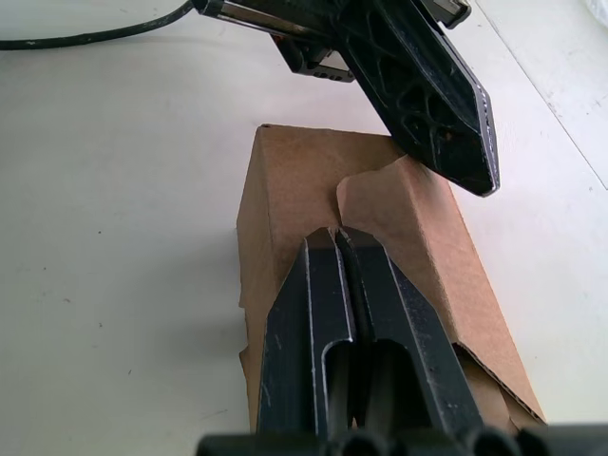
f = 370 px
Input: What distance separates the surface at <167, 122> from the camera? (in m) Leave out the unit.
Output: 0.200
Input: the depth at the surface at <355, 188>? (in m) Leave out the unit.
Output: 0.114
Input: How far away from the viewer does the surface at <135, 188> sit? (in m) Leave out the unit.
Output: 0.177
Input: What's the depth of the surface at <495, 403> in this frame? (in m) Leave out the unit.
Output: 0.087
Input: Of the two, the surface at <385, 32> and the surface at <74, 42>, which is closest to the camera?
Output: surface at <385, 32>
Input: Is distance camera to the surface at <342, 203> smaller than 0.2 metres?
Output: Yes
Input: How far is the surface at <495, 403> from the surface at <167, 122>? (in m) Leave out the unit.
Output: 0.192
